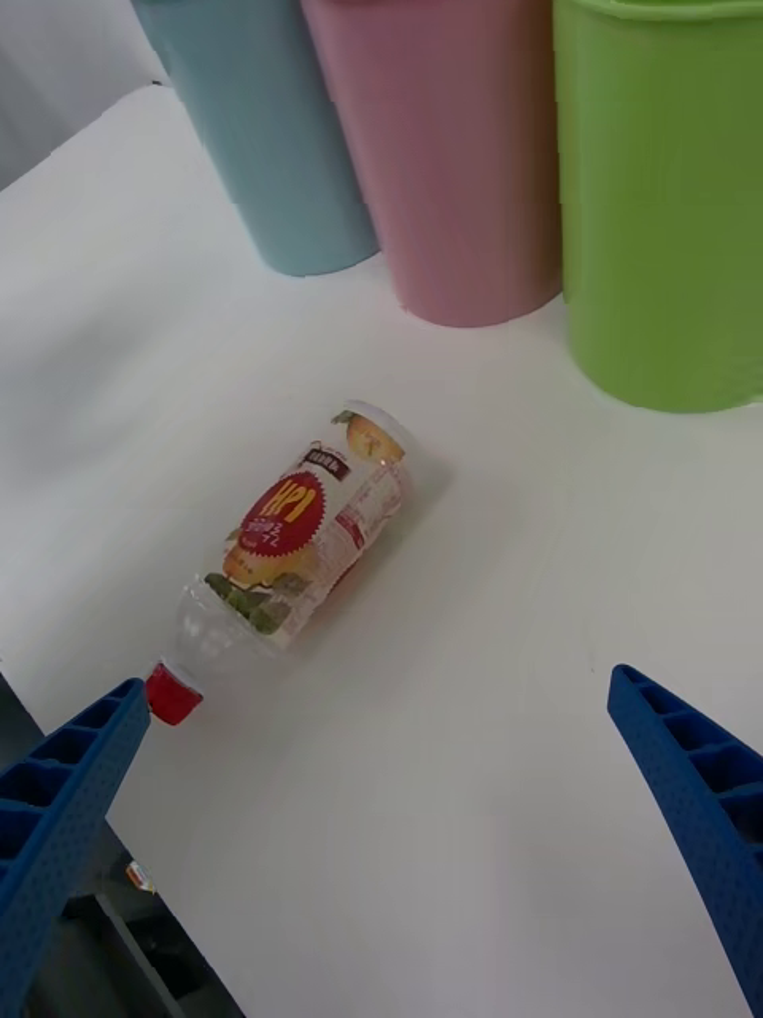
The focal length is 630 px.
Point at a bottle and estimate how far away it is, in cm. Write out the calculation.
Location: (317, 520)
Endpoints: (157, 716), (395, 421)
Span in the image = sqrt((395 - 157)^2 + (716 - 421)^2) = 379 px
Actual span ≈ 20.8 cm
Depth = focal length * actual span / span in the image = 630 * 20.8 / 379 = 34.6 cm
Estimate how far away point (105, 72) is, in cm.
95.4
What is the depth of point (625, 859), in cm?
28.2
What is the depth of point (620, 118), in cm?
25.8
